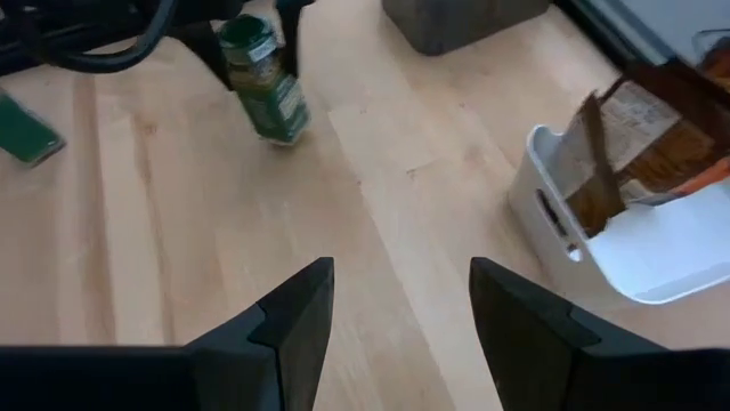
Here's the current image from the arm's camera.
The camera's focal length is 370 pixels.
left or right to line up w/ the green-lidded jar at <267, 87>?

left

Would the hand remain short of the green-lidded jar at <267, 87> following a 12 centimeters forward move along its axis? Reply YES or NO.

YES

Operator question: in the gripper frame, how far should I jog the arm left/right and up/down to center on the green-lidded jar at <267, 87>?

9.1 centimeters to the left, then 4.0 centimeters up

